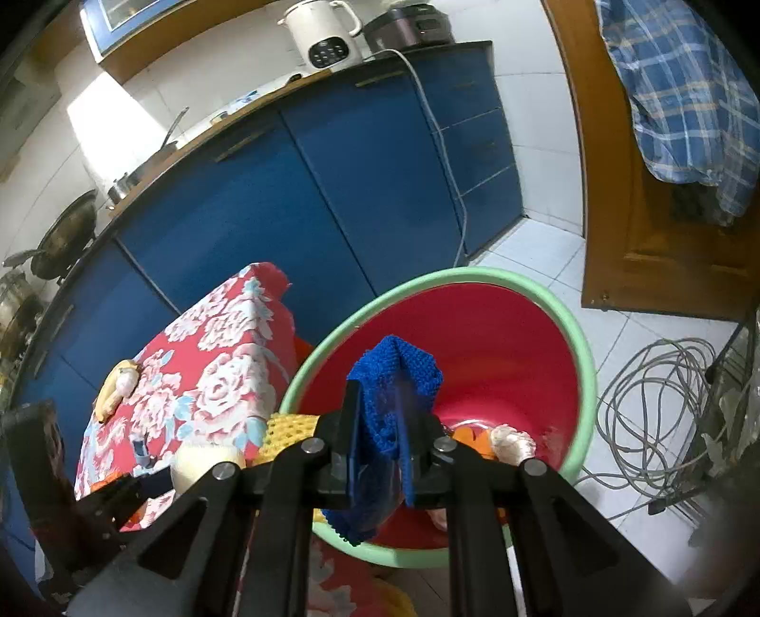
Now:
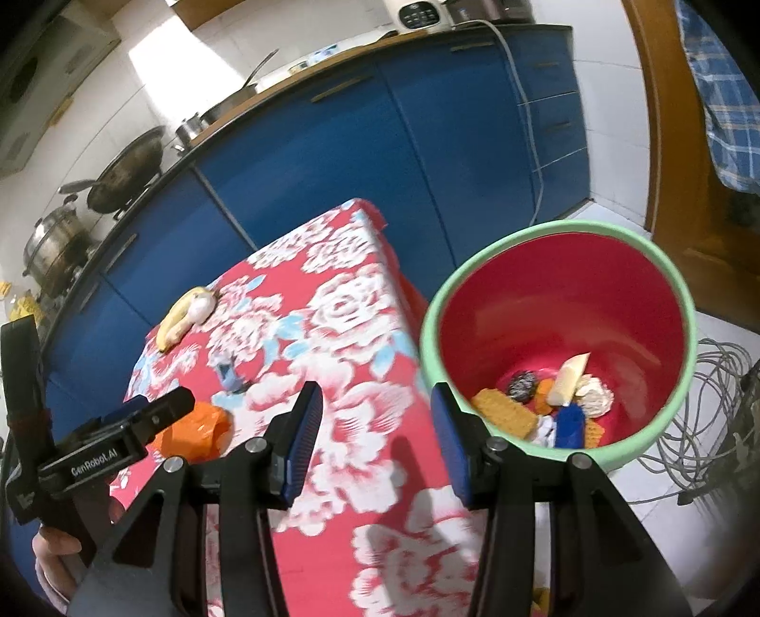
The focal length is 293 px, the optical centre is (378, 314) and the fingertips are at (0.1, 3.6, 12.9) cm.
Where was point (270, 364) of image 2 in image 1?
[169, 443]
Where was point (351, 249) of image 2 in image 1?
[234, 326]
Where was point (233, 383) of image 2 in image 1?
[144, 459]
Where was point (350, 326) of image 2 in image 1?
[221, 411]
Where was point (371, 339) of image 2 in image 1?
[232, 425]
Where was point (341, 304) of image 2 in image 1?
[217, 387]
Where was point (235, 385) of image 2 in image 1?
[146, 461]
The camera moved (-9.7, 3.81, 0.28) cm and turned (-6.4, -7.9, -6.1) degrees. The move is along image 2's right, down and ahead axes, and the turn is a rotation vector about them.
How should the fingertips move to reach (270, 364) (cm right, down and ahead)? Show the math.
Same point in image 1: (169, 443)
Lens distortion: too large to triangulate
Estimated depth ≈ 27.2 cm
Right of the camera ≈ -10.6 cm
Down from the camera ≈ 4.9 cm
Offset = (right, down, depth) − fingertips = (-10.6, 4.9, 27.2) − (0.1, 3.6, 12.9) = (-10.7, 1.3, 14.3) cm
Between the fingers? no
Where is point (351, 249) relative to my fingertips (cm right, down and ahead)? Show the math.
Same point in image 1: (234, 326)
Lens distortion: too large to triangulate
Estimated depth ≈ 35.1 cm
Right of the camera ≈ -3.3 cm
Down from the camera ≈ -8.0 cm
Offset = (right, down, depth) − fingertips = (-3.3, -8.0, 35.1) − (0.1, 3.6, 12.9) = (-3.4, -11.6, 22.2) cm
Between the fingers? no
